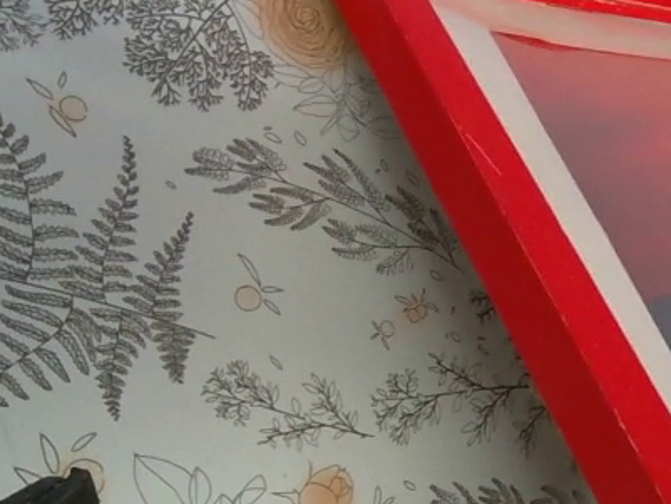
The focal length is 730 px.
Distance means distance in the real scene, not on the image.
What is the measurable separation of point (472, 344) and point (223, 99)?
4.89 inches

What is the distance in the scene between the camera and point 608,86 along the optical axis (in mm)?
321

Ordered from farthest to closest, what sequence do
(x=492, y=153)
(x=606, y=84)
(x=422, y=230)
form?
(x=606, y=84) > (x=422, y=230) > (x=492, y=153)

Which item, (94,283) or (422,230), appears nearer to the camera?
(94,283)

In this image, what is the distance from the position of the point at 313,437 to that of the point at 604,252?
12.1 cm

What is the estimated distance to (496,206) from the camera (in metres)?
0.210

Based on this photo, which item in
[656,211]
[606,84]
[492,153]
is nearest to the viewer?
[492,153]

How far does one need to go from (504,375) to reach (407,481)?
0.059 meters

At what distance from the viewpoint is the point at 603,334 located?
19.9 cm

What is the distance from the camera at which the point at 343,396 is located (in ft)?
0.775

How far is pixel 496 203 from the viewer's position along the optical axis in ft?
0.687

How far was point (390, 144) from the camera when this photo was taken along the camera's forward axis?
0.268 meters

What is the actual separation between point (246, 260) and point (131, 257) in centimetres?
3.5

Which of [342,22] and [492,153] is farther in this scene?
[342,22]

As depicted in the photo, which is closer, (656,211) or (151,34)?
(151,34)

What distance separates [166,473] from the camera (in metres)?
0.204

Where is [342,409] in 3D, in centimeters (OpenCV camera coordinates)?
(0.3, 5.1, 23.5)

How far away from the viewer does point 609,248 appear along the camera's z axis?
0.836ft

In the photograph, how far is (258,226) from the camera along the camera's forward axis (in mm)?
233

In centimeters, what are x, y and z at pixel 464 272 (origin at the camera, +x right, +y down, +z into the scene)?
(5.0, 0.8, 27.3)

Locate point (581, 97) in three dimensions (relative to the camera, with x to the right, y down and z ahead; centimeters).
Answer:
(10.7, -6.7, 30.5)

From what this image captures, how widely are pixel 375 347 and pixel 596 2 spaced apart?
211 mm

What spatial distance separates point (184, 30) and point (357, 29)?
0.058 m
